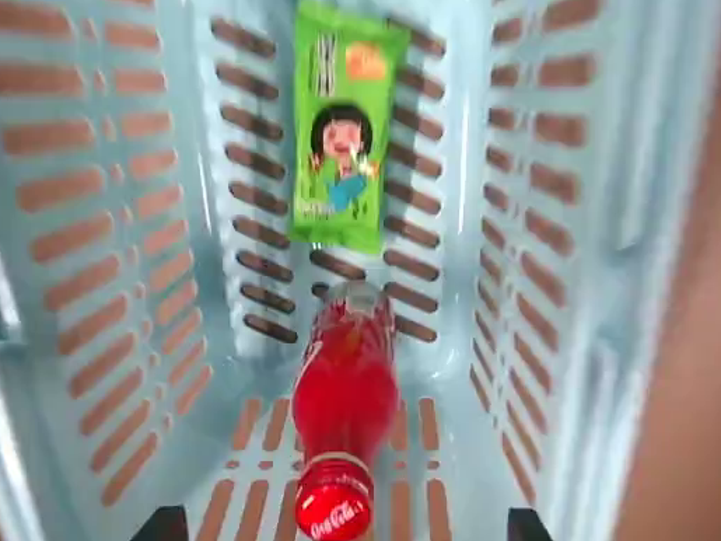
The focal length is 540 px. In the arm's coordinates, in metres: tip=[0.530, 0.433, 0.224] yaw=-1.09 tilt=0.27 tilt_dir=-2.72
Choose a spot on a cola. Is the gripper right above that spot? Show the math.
Cola: at (340, 407)
Spot straight below the gripper: (368, 334)
Error right in the image ≈ -0.011 m
Error up in the image ≈ -0.012 m
Image right, in the arm's axes = (cos(yaw), sin(yaw)) = (cos(-1.09), sin(-1.09)) = (0.462, -0.887)
Image up, in the arm's axes = (-sin(yaw), cos(yaw)) = (0.887, 0.462)
Move = error right * image right + error up * image up = -0.011 * (0.462, -0.887) + (-0.012) * (0.887, 0.462) = (-0.016, 0.004) m
New position = tip + move = (0.530, 0.433) + (-0.016, 0.004) = (0.514, 0.437) m
Distance to move = sqrt((-0.016)^2 + 0.004^2) = 0.016 m
Lined up (within 0.02 m)? 0.016 < 0.02, so yes
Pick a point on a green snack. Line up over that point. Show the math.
Green snack: at (340, 125)
Spot straight below the gripper: (368, 334)
Error right in the image ≈ -0.014 m
Error up in the image ≈ 0.098 m
Image right, in the arm's axes = (cos(yaw), sin(yaw)) = (cos(-1.09), sin(-1.09)) = (0.462, -0.887)
Image up, in the arm's axes = (-sin(yaw), cos(yaw)) = (0.887, 0.462)
Move = error right * image right + error up * image up = -0.014 * (0.462, -0.887) + 0.098 * (0.887, 0.462) = (0.080, 0.058) m
New position = tip + move = (0.530, 0.433) + (0.080, 0.058) = (0.610, 0.491) m
Distance to move = sqrt(0.080^2 + 0.058^2) = 0.099 m
Lined up already (within 0.02 m)? 0.099 >= 0.02, so no
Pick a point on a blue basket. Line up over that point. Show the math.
Blue basket: at (59, 264)
Spot straight below the gripper: (368, 334)
Error right in the image ≈ -0.118 m
Error up in the image ≈ 0.053 m
Image right, in the arm's axes = (cos(yaw), sin(yaw)) = (cos(-1.09), sin(-1.09)) = (0.462, -0.887)
Image up, in the arm's axes = (-sin(yaw), cos(yaw)) = (0.887, 0.462)
Move = error right * image right + error up * image up = -0.118 * (0.462, -0.887) + 0.053 * (0.887, 0.462) = (-0.008, 0.129) m
New position = tip + move = (0.530, 0.433) + (-0.008, 0.129) = (0.522, 0.562) m
Distance to move = sqrt((-0.008)^2 + 0.129^2) = 0.129 m
Lined up already (within 0.02 m)? 0.129 >= 0.02, so no
